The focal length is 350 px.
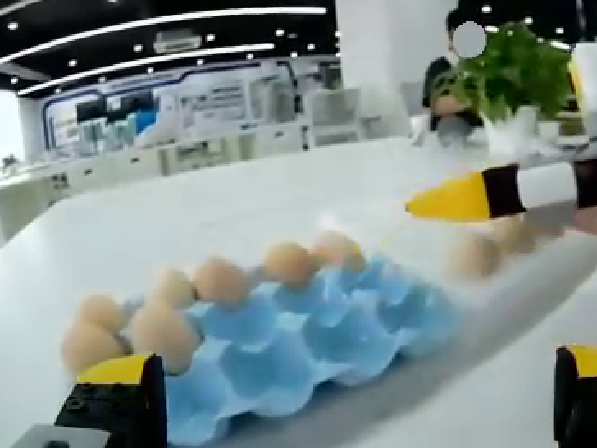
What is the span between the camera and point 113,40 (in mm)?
5010

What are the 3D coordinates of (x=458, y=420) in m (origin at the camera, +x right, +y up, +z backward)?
(0.079, -0.107, -0.149)

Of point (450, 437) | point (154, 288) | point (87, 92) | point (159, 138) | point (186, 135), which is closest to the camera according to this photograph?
point (450, 437)

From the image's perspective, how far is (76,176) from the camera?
94.99 inches

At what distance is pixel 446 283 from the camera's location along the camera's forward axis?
222mm

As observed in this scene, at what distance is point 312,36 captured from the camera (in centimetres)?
551.7

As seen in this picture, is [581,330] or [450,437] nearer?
[450,437]

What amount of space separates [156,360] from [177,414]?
0.07 meters

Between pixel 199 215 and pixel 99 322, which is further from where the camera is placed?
pixel 199 215

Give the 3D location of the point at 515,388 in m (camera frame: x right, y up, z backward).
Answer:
(0.120, -0.099, -0.157)

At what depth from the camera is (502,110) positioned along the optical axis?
2.247ft

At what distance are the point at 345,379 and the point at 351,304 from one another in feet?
0.18

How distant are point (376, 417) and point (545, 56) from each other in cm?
86.1

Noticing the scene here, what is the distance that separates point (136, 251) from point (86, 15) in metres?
5.42

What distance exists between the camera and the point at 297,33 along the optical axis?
18.009 ft

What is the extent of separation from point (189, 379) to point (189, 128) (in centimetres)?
349.2

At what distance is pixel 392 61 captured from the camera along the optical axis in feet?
10.60

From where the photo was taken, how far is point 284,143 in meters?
2.92

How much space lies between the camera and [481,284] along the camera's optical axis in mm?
212

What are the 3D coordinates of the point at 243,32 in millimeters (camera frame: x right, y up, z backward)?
(-1072, 3298, -5405)

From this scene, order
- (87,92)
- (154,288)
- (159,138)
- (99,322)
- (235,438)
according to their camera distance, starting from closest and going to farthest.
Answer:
(235,438)
(99,322)
(154,288)
(159,138)
(87,92)

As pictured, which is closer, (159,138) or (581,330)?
(581,330)

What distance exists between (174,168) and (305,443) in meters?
3.62
